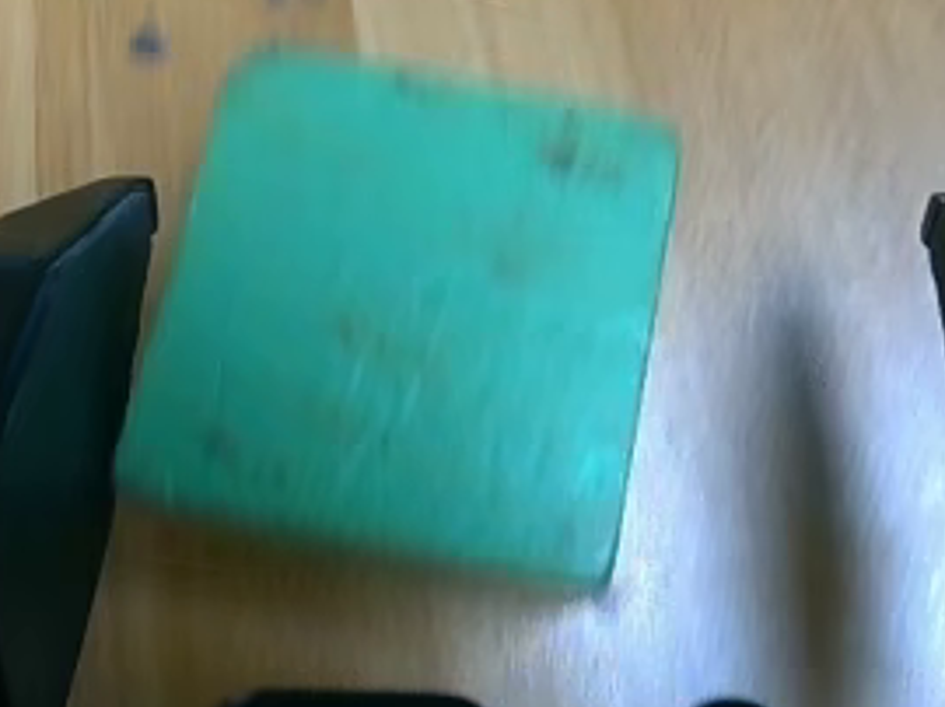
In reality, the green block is 0.04 metres wide.
